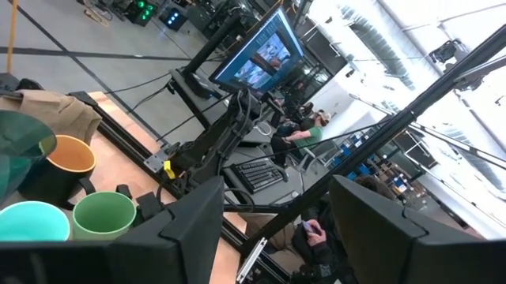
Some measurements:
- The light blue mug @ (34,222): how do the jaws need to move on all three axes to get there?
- 33.6 centimeters to the left, 18.0 centimeters down and 21.4 centimeters forward in the gripper frame.
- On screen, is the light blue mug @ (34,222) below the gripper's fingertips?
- Yes.
